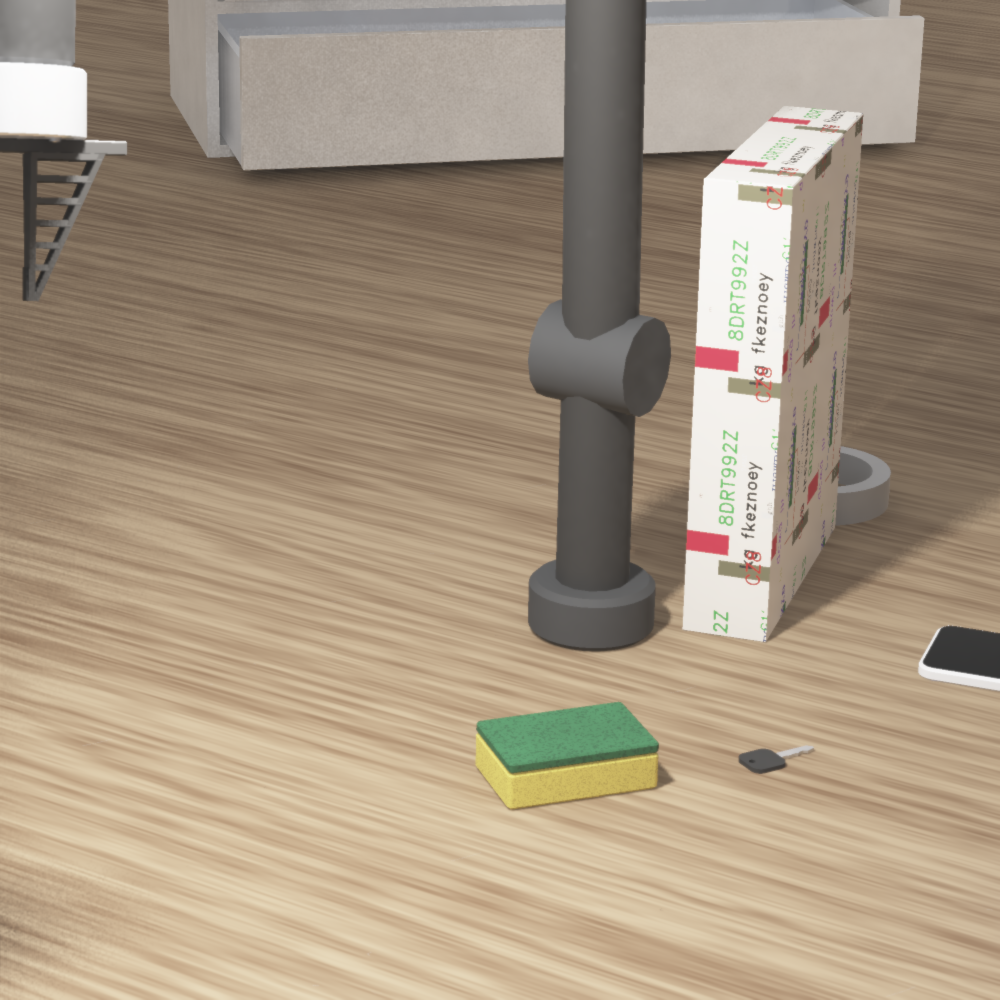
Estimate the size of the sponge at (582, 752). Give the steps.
True span ≈ 10.1 cm
Endpoints: (477, 767), (657, 742)
Apparent span = √((657 - 477)² + (767 - 742)²) = 182 px
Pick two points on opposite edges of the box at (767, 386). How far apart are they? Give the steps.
True span ≈ 35.4 cm
Endpoints: (750, 639), (786, 106)
Apparent span = √((786 - 750)² + (639 - 106)²) = 534 px
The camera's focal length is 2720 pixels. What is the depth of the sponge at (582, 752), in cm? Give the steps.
Depth = focal length · true span / apparent span = 2720 · 10.1 / 182 = 150.9 cm
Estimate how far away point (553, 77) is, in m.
2.771
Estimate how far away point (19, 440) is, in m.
2.019
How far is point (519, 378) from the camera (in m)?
2.177
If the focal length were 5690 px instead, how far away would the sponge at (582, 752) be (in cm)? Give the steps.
Depth = focal length · true span / apparent span = 5690 · 10.1 / 182 = 315.8 cm
